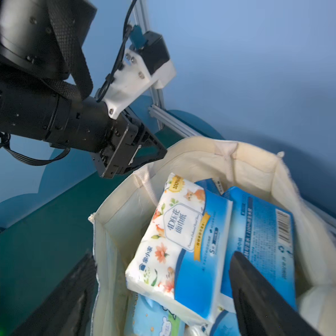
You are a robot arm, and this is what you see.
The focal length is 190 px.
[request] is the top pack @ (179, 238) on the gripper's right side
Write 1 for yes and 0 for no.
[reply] 1
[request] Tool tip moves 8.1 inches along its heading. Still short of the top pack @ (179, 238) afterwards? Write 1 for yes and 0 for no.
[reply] 0
